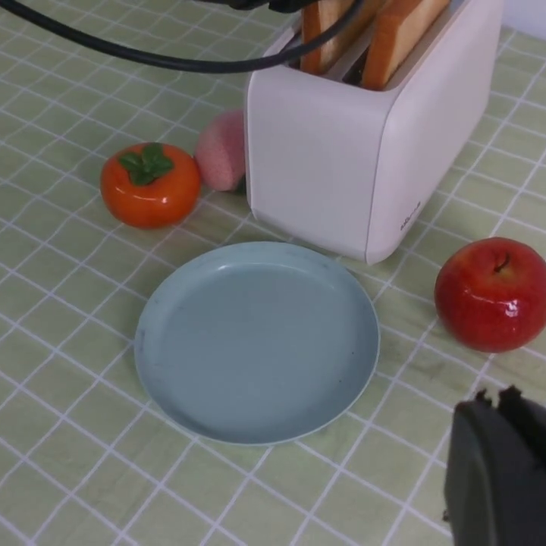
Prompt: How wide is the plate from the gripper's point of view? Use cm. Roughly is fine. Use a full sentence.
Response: In reality, the plate is 19 cm wide.

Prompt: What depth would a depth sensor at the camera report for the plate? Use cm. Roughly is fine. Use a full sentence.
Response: From the viewpoint of this photo, the plate is 55 cm away.

